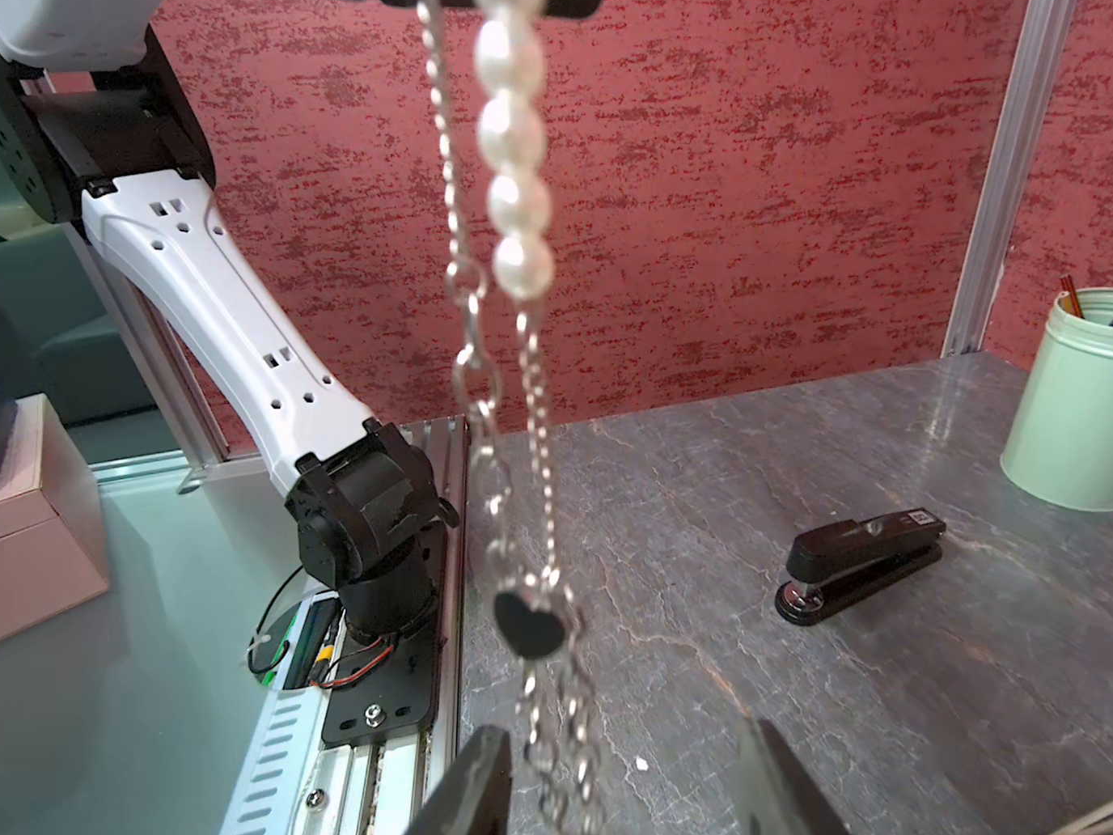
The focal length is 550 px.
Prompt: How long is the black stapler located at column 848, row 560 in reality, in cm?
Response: The object referred to as the black stapler located at column 848, row 560 is roughly 14.2 centimetres long.

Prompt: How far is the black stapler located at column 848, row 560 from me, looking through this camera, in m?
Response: From the viewpoint of this photo, the black stapler located at column 848, row 560 is 0.393 metres away.

